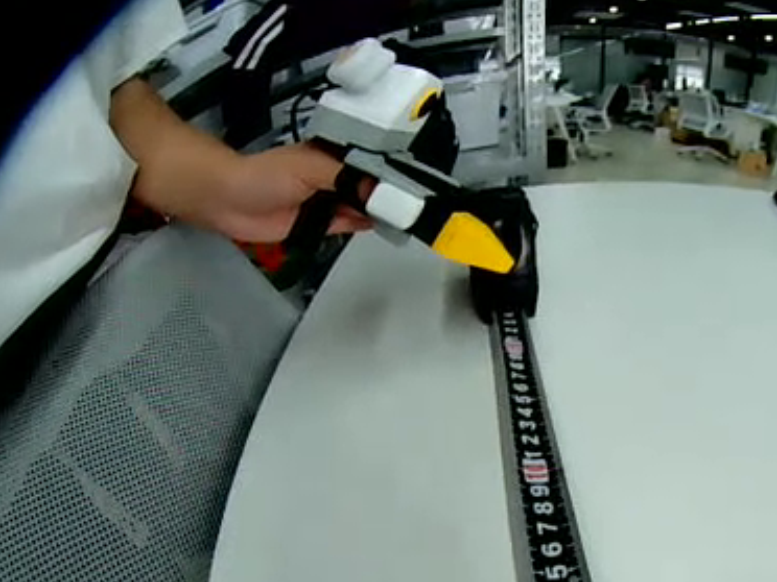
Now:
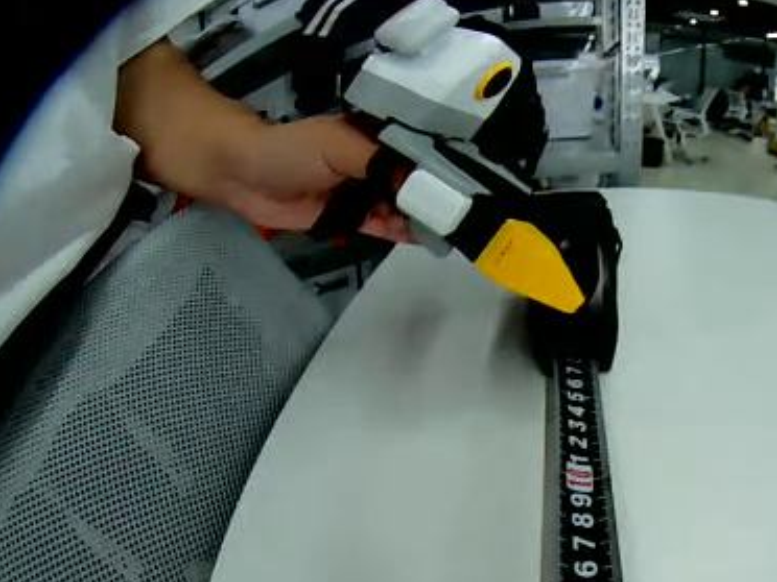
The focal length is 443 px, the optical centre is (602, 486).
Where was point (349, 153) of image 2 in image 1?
[320, 173]
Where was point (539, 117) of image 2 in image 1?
[451, 131]
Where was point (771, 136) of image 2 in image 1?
[673, 125]
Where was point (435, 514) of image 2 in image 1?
[417, 427]
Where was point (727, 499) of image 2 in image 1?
[639, 388]
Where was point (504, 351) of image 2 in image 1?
[452, 314]
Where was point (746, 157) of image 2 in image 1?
[649, 148]
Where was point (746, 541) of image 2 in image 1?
[658, 412]
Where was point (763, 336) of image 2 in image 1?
[658, 283]
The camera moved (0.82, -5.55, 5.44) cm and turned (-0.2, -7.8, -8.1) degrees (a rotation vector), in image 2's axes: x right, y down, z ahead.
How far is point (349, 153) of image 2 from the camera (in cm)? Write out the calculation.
Match in image 1: (320, 173)
Lens distortion: too large to triangulate
Estimated depth: about 14.9 cm
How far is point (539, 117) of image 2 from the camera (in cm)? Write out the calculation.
Match in image 1: (451, 131)
Lens distortion: too large to triangulate
Estimated depth: about 71.9 cm
